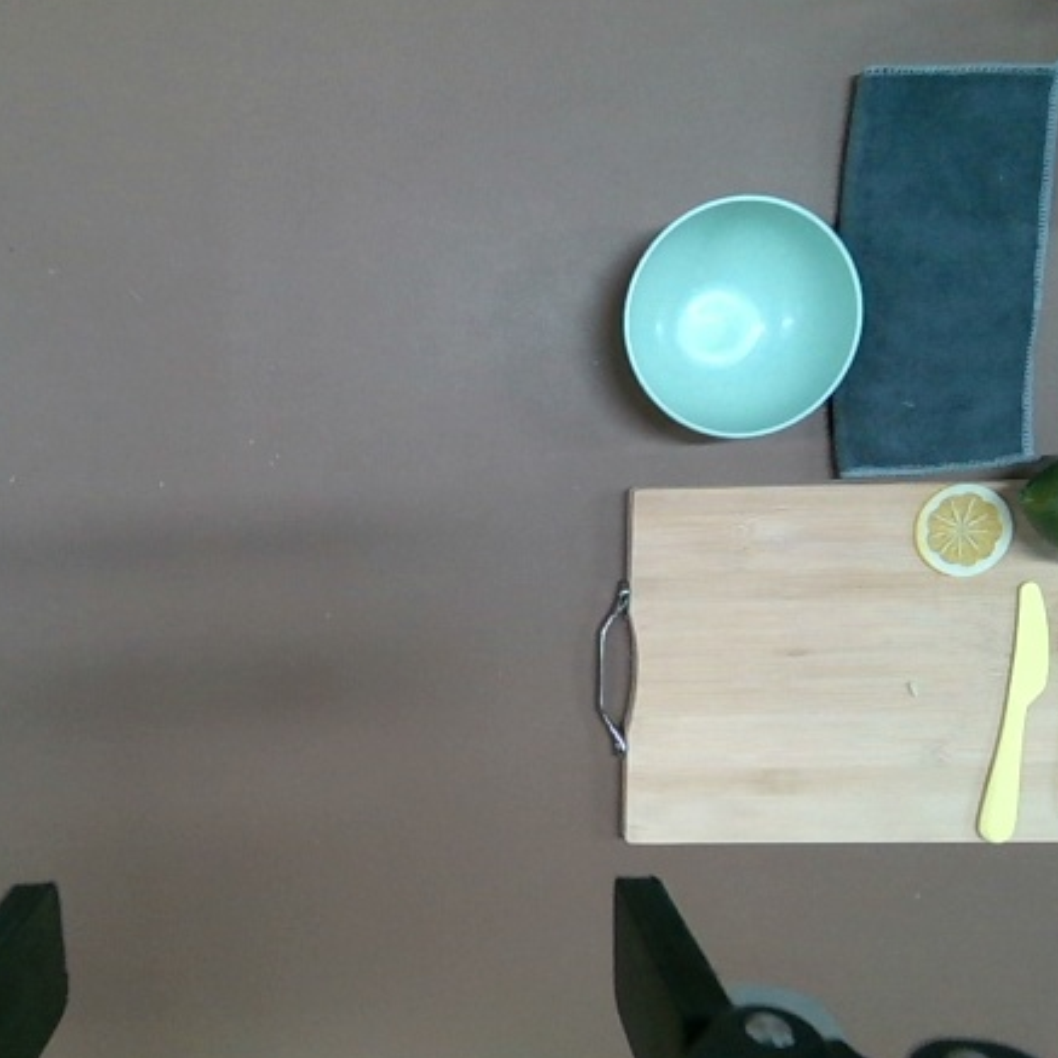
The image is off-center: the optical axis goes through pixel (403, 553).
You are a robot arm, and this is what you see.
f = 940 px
What translation vector, in cm, points from the camera to the lemon slice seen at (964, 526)? Axes: x right, y down, z forward. 35.0, -1.7, 57.9
